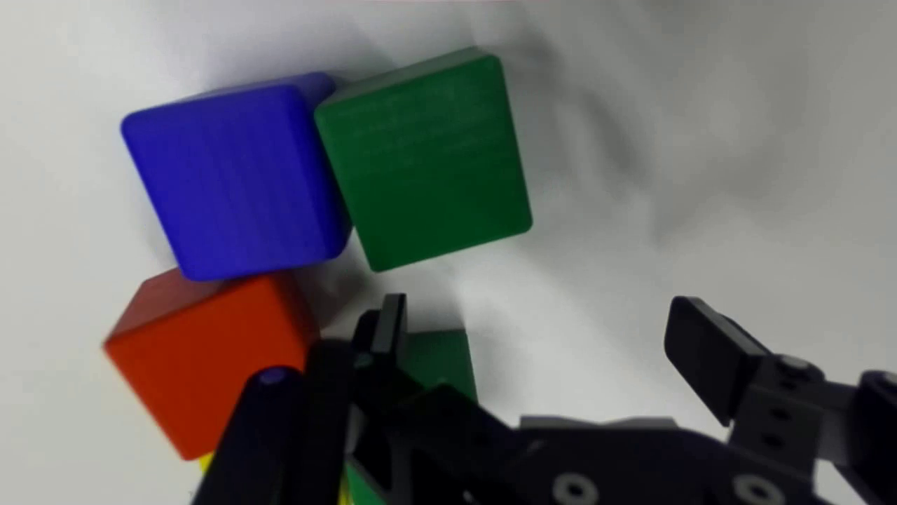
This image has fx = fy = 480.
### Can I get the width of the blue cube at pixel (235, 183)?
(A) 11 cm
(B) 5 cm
(B)

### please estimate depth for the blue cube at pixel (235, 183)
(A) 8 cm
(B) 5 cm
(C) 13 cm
(C)

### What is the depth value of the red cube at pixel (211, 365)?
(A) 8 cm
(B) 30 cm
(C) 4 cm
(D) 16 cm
(D)

